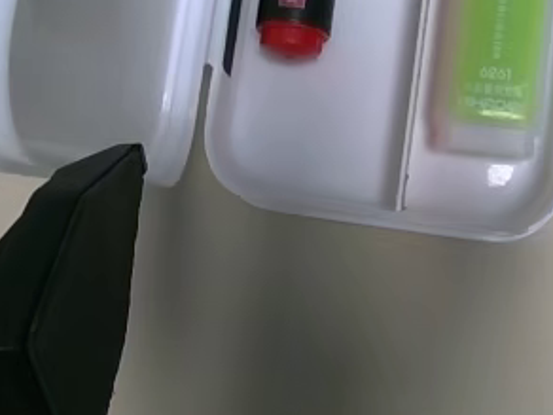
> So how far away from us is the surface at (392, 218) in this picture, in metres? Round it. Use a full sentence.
Seen from the camera, the surface at (392, 218) lies at a depth of 0.18 m.
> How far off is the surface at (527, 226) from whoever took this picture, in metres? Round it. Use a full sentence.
The camera sees the surface at (527, 226) at a depth of 0.17 m.
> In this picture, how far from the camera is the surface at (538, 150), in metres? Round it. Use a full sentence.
Along the camera's viewing axis, the surface at (538, 150) is 0.18 m out.
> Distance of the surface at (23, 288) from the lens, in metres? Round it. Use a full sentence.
The surface at (23, 288) has a depth from the camera of 0.09 m.
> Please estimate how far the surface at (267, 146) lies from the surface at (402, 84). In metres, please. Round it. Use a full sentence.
Between the surface at (267, 146) and the surface at (402, 84), the distance is 0.04 m.
